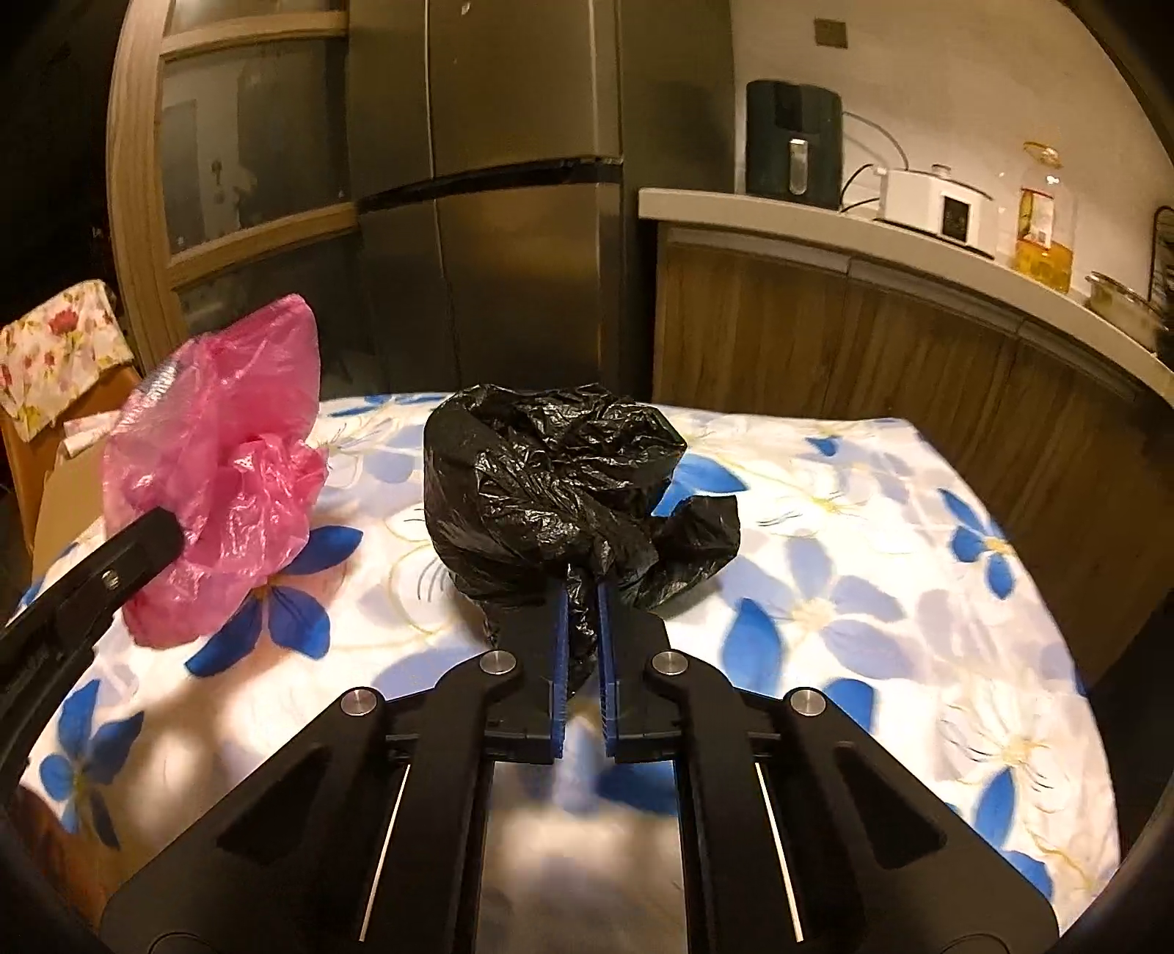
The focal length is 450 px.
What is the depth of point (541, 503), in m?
0.116
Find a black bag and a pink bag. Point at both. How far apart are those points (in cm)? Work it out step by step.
Black bag: pixel (540, 485), depth ≈ 12.1 cm
Pink bag: pixel (210, 439), depth ≈ 11.6 cm
Gap across the image ≈ 12.0 cm
Depth gap = 12.1 − 11.6 = 0.5 cm
Total distance = √(gap across the image² + depth gap²) = √(12.0² + 0.5²) = 12.0 cm
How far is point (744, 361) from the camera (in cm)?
69.5
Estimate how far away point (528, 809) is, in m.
0.103
